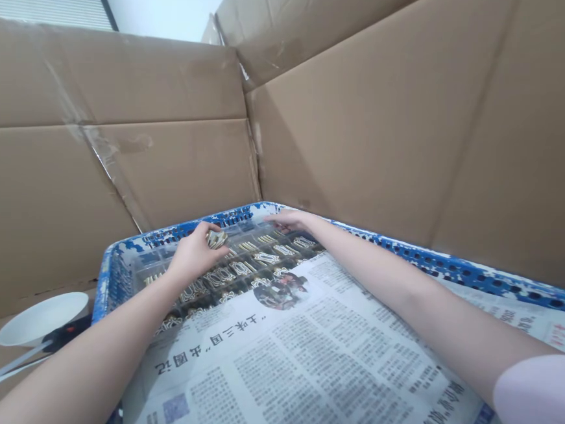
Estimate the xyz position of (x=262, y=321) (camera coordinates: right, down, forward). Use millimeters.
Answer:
(-26, 176, 245)

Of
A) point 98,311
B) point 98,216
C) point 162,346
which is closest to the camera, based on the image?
point 162,346

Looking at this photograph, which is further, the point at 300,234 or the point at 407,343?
the point at 300,234

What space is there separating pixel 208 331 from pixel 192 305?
0.284 ft

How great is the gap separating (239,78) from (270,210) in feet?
1.392

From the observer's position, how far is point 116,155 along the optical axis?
38.5 cm

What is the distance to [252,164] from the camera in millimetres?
572

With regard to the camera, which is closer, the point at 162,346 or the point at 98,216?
the point at 162,346

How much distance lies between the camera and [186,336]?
0.224 meters

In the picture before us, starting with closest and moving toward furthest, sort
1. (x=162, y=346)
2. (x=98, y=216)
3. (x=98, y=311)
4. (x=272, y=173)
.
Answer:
(x=162, y=346) → (x=98, y=311) → (x=98, y=216) → (x=272, y=173)

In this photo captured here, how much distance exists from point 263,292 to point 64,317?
0.346 meters

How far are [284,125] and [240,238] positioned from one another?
37.4 cm

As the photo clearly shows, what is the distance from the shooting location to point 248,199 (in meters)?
0.607

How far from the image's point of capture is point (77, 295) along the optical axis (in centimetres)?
35.7

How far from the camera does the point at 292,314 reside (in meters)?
0.256

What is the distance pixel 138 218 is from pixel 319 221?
1.364 feet

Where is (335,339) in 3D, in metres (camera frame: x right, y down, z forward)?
(0.056, 0.182, 0.226)

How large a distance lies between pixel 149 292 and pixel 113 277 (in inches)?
6.90

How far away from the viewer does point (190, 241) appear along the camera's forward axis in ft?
0.938

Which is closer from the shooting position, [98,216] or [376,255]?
[376,255]

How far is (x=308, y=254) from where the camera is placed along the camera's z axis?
41.6 cm

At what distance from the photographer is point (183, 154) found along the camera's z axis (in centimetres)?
46.0

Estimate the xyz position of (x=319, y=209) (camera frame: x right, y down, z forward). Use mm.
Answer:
(82, -7, 472)
